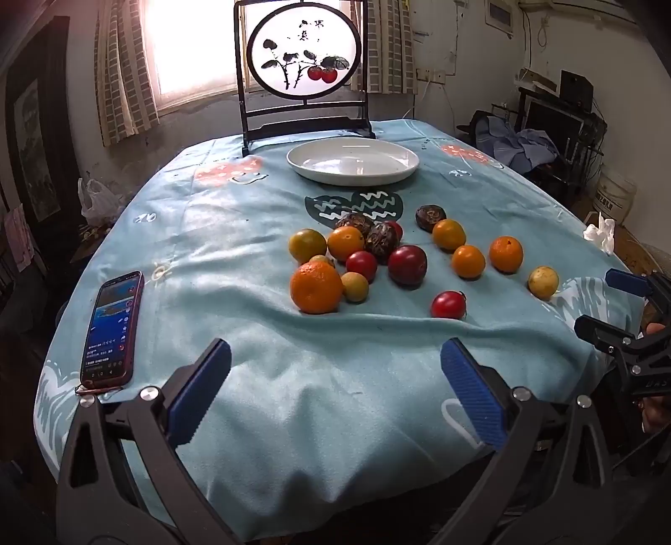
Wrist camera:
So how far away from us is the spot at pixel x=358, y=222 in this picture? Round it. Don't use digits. thirty centimetres
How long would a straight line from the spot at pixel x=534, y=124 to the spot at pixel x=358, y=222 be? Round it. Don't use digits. one hundred sixty-eight centimetres
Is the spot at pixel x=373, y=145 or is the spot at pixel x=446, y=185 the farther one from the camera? the spot at pixel x=373, y=145
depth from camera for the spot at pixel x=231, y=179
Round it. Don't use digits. forty-six centimetres
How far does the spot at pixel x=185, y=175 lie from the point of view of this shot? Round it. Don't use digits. forty-seven centimetres
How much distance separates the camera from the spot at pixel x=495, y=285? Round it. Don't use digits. twenty-four centimetres
